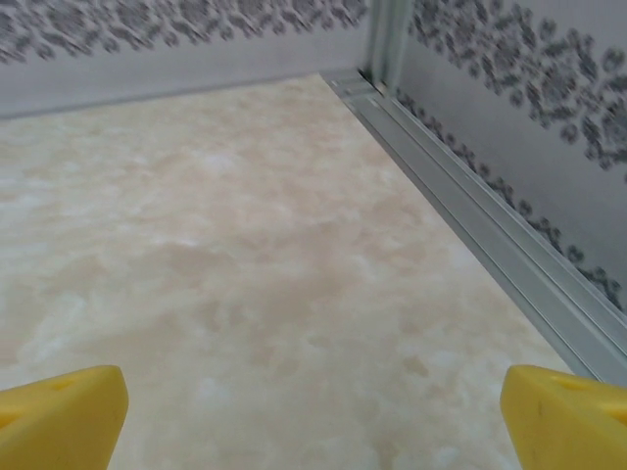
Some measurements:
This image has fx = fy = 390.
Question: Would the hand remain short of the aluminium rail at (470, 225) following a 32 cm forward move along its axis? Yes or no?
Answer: no

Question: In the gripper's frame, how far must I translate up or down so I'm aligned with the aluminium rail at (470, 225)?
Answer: 4.6 cm down

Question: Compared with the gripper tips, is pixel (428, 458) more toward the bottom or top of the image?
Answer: bottom

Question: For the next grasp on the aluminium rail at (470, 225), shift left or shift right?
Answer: right

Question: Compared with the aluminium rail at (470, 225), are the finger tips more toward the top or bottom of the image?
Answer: bottom

